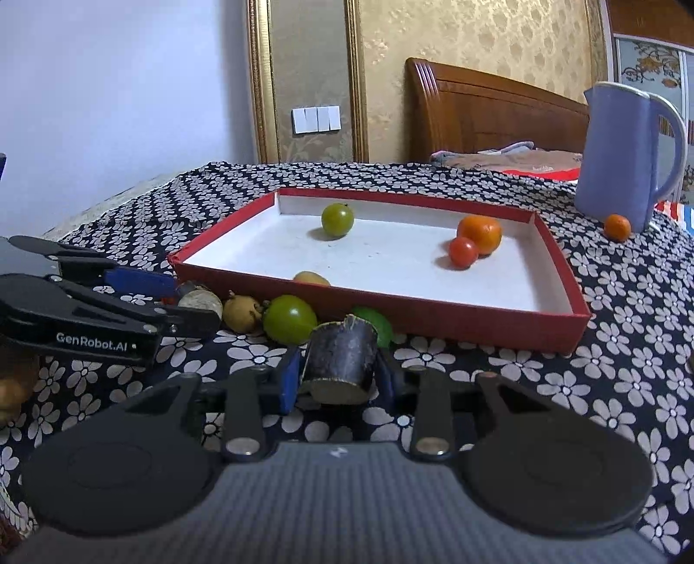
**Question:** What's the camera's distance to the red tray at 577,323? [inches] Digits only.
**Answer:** 6.2

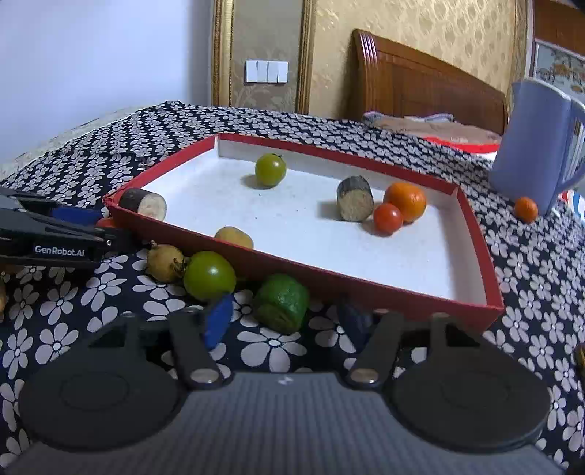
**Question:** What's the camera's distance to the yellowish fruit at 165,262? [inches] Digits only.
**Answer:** 6.8

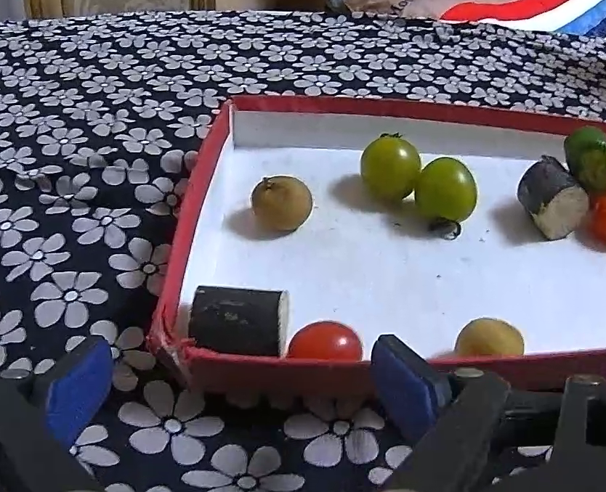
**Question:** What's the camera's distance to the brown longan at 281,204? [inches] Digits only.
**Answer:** 10.5

